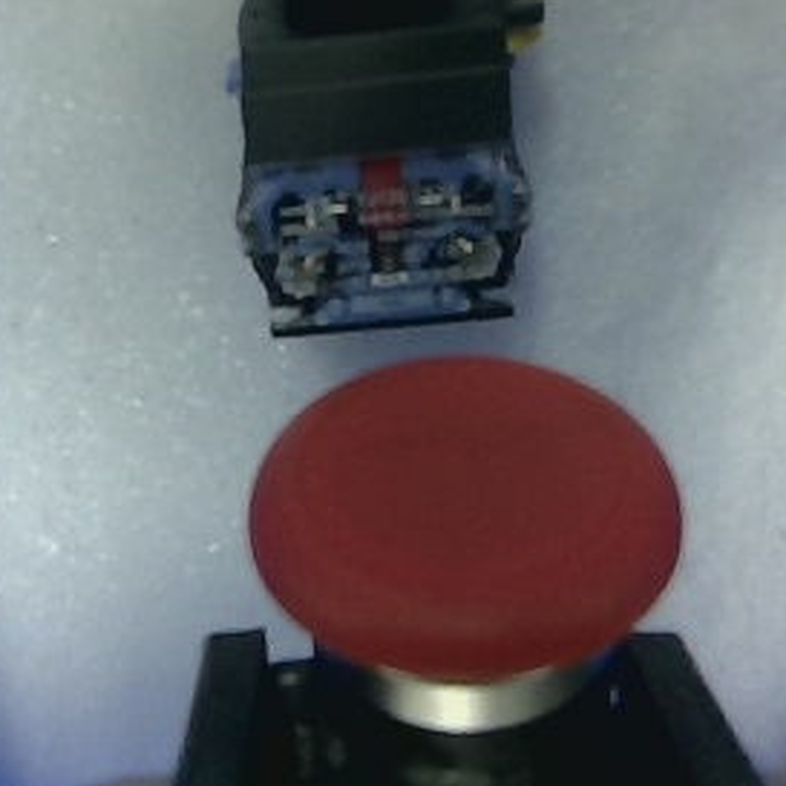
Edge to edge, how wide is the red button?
About 44 mm
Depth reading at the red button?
About 135 mm
